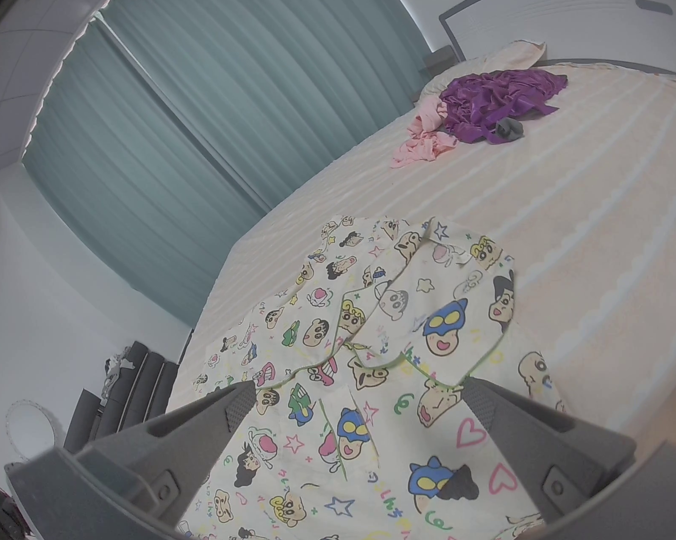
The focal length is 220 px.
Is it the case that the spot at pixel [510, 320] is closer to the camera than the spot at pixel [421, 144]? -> Yes
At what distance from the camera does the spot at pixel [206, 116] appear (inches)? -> 47.0in
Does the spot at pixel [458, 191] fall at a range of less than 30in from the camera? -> Yes
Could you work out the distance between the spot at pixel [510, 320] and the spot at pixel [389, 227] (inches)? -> 9.7in
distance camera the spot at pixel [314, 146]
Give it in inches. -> 57.5in
